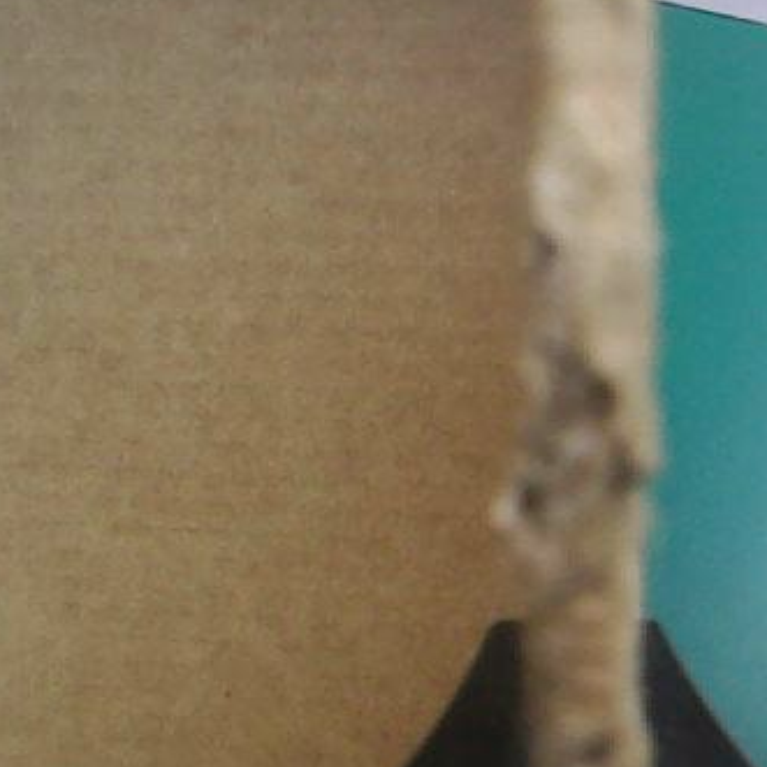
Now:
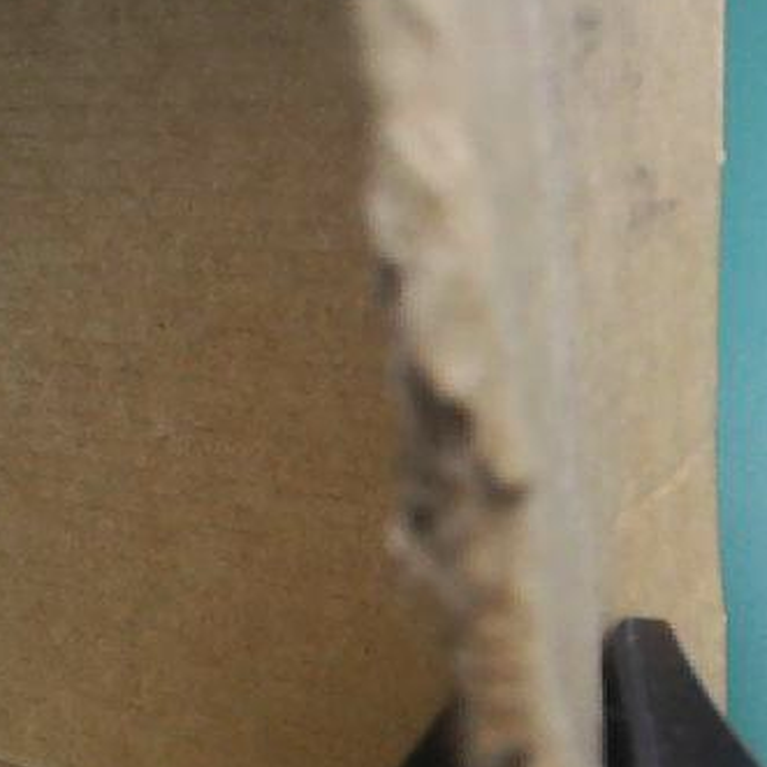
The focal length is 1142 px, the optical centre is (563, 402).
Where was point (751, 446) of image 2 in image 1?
[706, 420]
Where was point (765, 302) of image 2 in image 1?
[728, 311]
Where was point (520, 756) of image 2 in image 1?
on the gripper
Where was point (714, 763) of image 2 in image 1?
on the gripper
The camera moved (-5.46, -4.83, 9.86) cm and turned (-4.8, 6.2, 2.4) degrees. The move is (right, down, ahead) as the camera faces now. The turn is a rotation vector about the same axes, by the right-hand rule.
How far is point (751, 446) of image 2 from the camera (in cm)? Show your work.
Match in image 1: (706, 420)
Lens distortion: small
With the camera's turn undone = (706, 420) rotated by (4.8, -6.2, -2.4) degrees = (580, 321)
Shift in x = 580 - 751 = -171 px
Pixels from centre = 580 - 563 = 17 px
Depth = (focal length · move right - pixels from centre · move ahead) / shift = (1142 · (-5.46) - 17 · 9.86) / (-171) = (-6235.32 - 167.62) / (-171) = -6402.94 / (-171) = 37.4 cm
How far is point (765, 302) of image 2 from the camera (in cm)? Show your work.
Match in image 1: (728, 311)
Lens distortion: small
With the camera's turn undone = (728, 311) rotated by (4.8, -6.2, -2.4) degrees = (598, 211)
Shift in x = 598 - 765 = -167 px
Pixels from centre = 598 - 563 = 35 px
Depth = (focal length · move right - pixels from centre · move ahead) / shift = (1142 · (-5.46) - 35 · 9.86) / (-167) = (-6235.32 - 345.1) / (-167) = -6580.42 / (-167) = 39.4 cm
